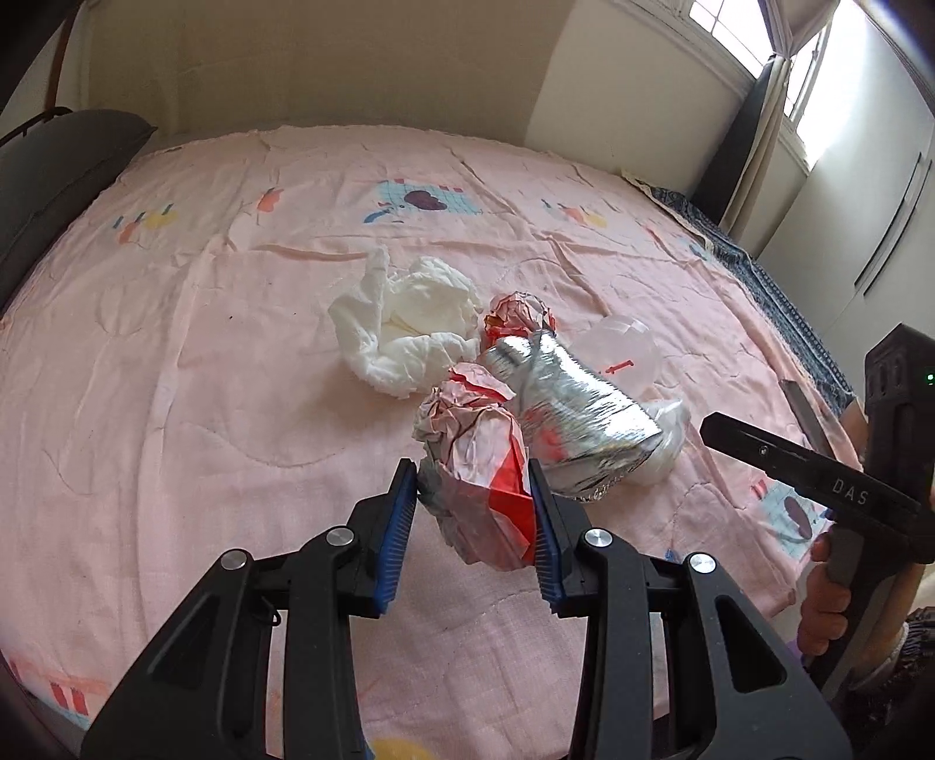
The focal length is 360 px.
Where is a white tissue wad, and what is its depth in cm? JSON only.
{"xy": [407, 325], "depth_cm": 19.7}
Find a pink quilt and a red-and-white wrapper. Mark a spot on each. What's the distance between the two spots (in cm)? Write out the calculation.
Pink quilt: pixel (183, 413), depth ≈ 15.5 cm
Red-and-white wrapper: pixel (472, 470), depth ≈ 9.4 cm
Gap across the image ≈ 15.8 cm
Depth gap = 15.5 - 9.4 = 6.1 cm
Straight-line distance = √(gap across the image² + depth gap²) = √(15.8² + 6.1²) = 16.9 cm
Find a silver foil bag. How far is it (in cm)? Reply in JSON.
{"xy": [589, 434], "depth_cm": 14.6}
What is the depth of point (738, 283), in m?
0.57
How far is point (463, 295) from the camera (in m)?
0.21
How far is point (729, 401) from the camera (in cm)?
28.6
